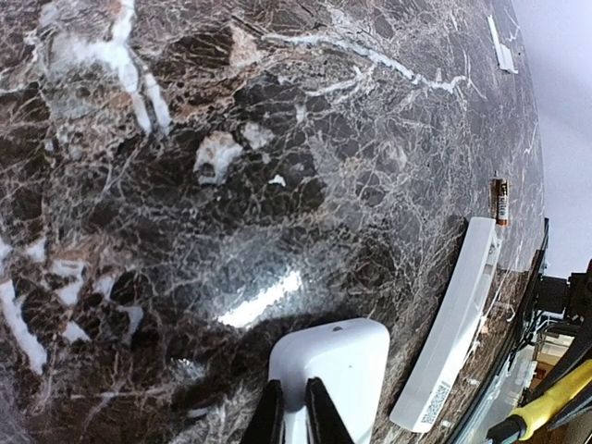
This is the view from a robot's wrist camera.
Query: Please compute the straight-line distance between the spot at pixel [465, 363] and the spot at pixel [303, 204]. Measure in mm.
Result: About 249 millimetres apart.
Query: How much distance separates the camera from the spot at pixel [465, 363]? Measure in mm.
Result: 243 millimetres or so.
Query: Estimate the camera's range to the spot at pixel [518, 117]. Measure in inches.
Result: Roughly 12.3 inches.
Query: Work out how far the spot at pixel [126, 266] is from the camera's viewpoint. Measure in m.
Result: The camera is 0.075 metres from the spot at pixel [126, 266].
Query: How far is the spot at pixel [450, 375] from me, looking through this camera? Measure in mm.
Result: Approximately 163 millimetres.
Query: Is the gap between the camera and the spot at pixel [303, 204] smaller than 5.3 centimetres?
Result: No
